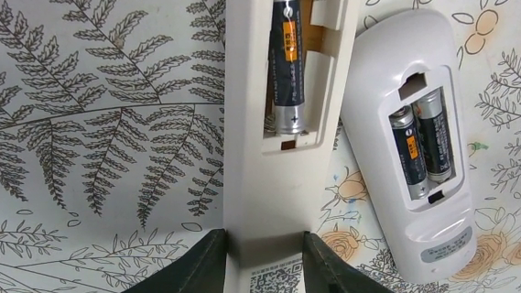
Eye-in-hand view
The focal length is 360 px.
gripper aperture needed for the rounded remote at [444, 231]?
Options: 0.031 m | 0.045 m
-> 0.045 m
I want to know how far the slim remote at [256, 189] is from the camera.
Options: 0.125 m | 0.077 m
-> 0.125 m
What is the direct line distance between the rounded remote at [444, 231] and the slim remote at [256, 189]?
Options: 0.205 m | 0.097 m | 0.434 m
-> 0.097 m
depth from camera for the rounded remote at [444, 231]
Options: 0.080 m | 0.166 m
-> 0.166 m
